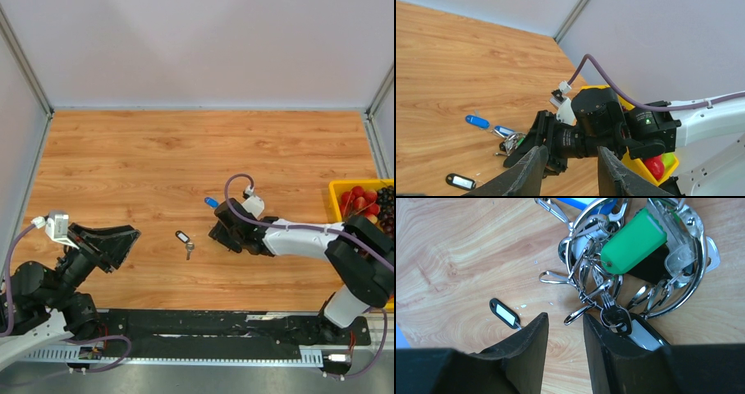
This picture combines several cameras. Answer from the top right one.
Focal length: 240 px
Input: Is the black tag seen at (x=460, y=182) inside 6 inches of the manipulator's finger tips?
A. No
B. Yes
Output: A
